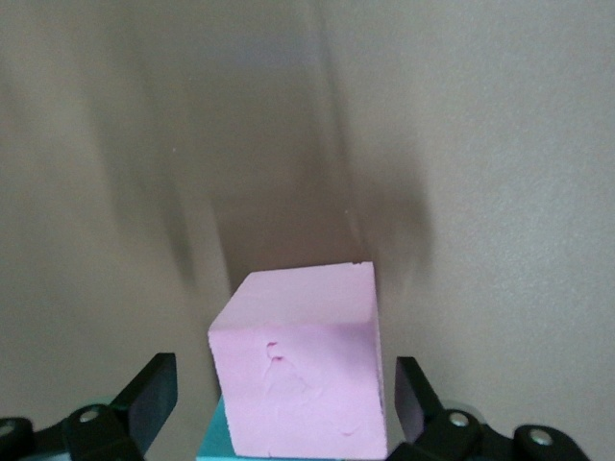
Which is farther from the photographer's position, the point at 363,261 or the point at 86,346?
the point at 86,346

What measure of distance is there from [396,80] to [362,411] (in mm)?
130

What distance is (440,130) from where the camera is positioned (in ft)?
0.508

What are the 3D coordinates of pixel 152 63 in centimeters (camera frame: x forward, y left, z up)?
(17.5, 7.5, 8.1)

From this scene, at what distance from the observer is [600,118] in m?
0.141

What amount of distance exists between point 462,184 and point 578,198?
45mm

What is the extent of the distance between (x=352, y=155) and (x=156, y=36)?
0.106 m

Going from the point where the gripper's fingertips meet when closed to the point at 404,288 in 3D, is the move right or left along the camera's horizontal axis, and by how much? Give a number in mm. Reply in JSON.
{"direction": "right", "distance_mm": 55}

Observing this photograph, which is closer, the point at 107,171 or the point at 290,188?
the point at 290,188

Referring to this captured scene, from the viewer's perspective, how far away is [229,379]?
13.8 cm

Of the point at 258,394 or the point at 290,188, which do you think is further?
the point at 290,188

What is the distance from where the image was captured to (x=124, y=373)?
9.56 inches

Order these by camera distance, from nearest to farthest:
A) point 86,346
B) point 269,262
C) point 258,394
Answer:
1. point 258,394
2. point 269,262
3. point 86,346

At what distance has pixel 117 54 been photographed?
0.584 ft

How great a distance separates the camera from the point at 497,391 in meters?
0.184

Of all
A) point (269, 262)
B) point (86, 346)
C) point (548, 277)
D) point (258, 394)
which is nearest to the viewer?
point (258, 394)

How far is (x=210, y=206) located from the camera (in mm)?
191

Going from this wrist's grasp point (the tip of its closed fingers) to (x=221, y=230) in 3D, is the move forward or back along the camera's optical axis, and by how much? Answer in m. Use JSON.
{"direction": "forward", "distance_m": 0.029}

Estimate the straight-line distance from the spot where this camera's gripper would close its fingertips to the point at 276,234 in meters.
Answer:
0.067

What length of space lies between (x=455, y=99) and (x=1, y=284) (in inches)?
11.55

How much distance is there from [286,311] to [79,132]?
15.2cm

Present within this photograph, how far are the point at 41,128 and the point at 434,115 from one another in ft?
0.667

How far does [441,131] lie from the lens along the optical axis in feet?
0.508

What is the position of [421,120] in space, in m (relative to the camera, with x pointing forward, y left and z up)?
(0.156, -0.046, 0.048)

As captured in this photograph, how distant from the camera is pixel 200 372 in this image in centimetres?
22.7

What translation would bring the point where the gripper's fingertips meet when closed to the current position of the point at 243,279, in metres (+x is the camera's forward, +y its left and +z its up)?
(0.035, 0.025, 0.038)

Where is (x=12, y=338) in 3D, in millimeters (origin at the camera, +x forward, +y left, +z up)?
(258, 207, -72)
